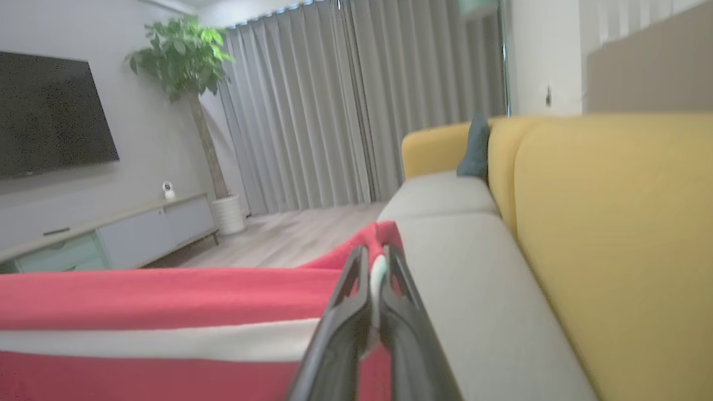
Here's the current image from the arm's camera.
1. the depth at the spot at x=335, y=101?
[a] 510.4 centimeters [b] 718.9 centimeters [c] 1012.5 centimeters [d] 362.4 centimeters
[d] 362.4 centimeters
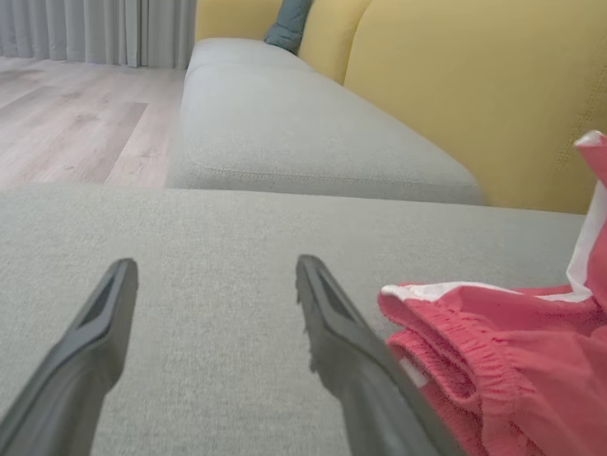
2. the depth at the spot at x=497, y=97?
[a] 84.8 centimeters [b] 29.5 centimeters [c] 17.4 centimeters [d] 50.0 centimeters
[a] 84.8 centimeters
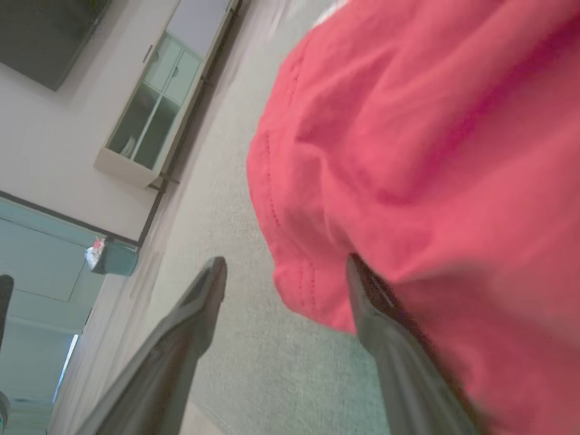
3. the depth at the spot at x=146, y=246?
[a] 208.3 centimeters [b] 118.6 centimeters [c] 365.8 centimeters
[a] 208.3 centimeters
